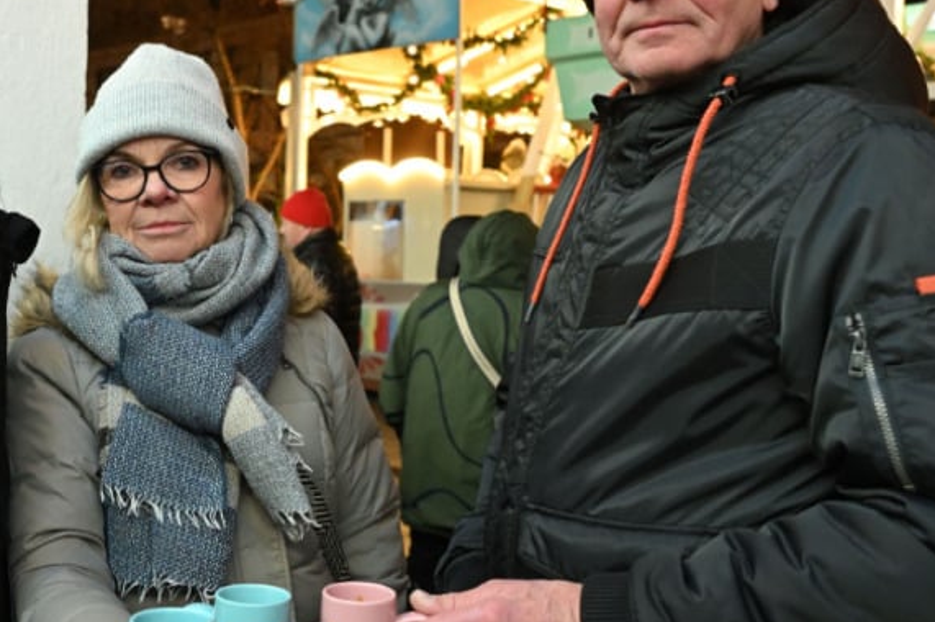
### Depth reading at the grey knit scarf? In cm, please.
154 cm

